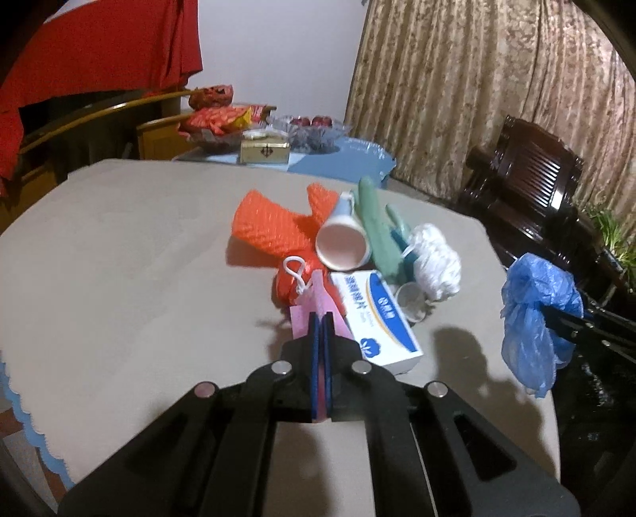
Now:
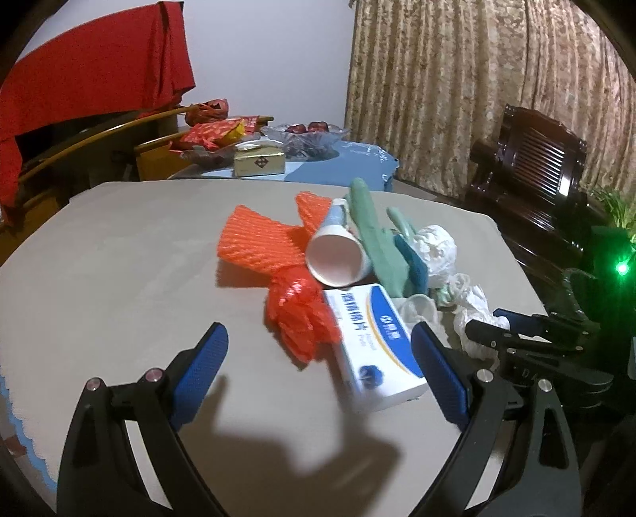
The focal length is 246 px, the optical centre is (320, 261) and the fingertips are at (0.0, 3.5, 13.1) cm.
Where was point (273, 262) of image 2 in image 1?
[283, 245]
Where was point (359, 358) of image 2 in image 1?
[360, 332]
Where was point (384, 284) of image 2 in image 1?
[382, 271]
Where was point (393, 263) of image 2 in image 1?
[390, 254]
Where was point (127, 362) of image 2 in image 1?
[133, 332]
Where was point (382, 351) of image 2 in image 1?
[379, 327]
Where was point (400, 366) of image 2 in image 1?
[394, 340]
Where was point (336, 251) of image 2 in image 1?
[343, 239]
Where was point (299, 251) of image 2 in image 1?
[305, 237]
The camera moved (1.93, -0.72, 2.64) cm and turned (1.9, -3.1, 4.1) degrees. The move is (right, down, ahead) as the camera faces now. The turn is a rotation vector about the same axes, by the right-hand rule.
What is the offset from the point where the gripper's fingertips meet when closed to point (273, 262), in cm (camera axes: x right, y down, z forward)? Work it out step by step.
Same point in image 1: (283, 245)
Lens distortion: small
With the camera's turn undone = (283, 245) rotated by (-1.9, 3.1, -4.1) degrees = (296, 255)
Disparity in x = 296 - 273 = 23 px
Pixels from centre = 296 - 320 = -24 px
Depth = (focal length · move right - pixels from centre · move ahead) / disparity = (246 · 1.93 - (-24) · 2.64) / 23 = (474.78 - (-63.36)) / 23 = 538.14 / 23 = 23.4 cm
Right of the camera = (x - centre x) · depth / focal length = (273 - 320) · 23.4 / 246 = -4.5 cm
Down from the camera = (y - centre y) · depth / focal length = (262 - 261) · 23.4 / 246 = 0.1 cm
Offset = (right, down, depth) - fingertips = (-4.5, 0.1, 23.4) - (0.0, 3.5, 13.1) = (-4.5, -3.4, 10.3) cm
If I closed now, would that point be between the fingertips? no
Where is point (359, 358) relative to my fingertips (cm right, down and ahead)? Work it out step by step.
Same point in image 1: (360, 332)
Lens distortion: small
With the camera's turn undone = (360, 332) rotated by (-1.9, 3.1, -4.1) degrees = (380, 338)
Disparity in x = 380 - 359 = 21 px
Pixels from centre = 380 - 320 = 60 px
Depth = (focal length · move right - pixels from centre · move ahead) / disparity = (246 · 1.93 - 60 · 2.64) / 21 = (474.78 - 158.4) / 21 = 316.38 / 21 = 15.1 cm
Right of the camera ≈ 2.6 cm
Down from the camera ≈ 6.3 cm
Offset = (right, down, depth) - fingertips = (2.6, 6.3, 15.1) - (0.0, 3.5, 13.1) = (2.6, 2.8, 2.0) cm
If I closed now, would that point be between the fingertips? no
